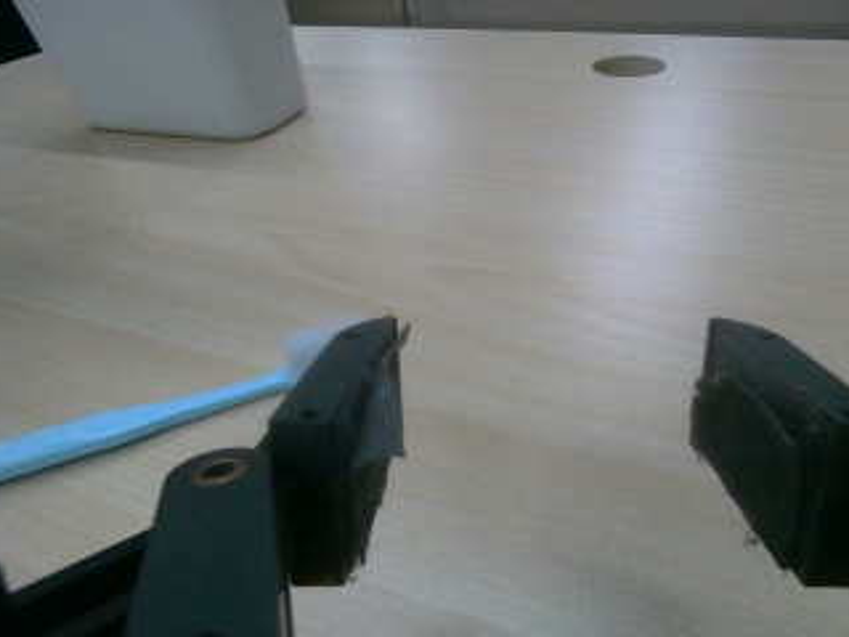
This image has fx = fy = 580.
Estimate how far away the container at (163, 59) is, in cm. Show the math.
True span: about 14.0 cm
Edge pixels: (57, 70), (301, 70)
Apparent span = 301 - 57 = 244 px
Distance = focal length * true span / apparent span = 580 * 14.0 / 244 = 33.3 cm
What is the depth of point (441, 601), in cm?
12.7
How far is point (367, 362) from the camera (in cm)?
8.0
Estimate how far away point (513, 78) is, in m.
0.39
